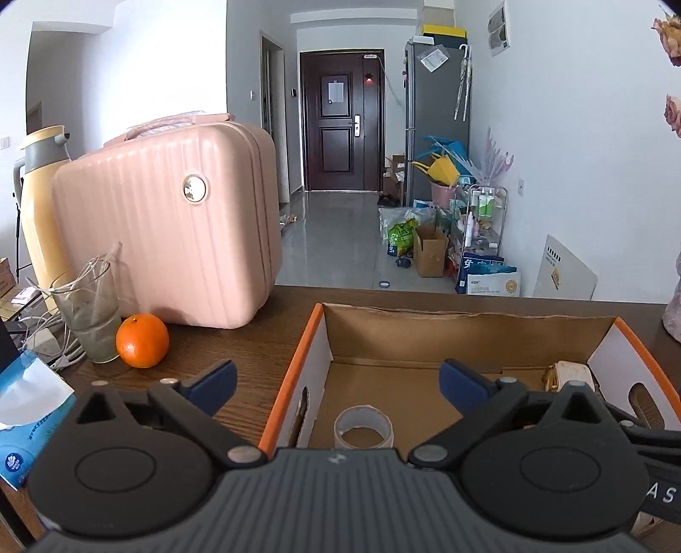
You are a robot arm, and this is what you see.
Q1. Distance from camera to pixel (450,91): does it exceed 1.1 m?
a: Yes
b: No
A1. a

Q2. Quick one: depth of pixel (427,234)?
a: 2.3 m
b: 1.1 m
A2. a

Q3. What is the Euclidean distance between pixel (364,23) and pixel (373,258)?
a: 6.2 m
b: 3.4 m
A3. b

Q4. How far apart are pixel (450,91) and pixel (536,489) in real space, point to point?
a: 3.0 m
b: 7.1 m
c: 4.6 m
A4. a

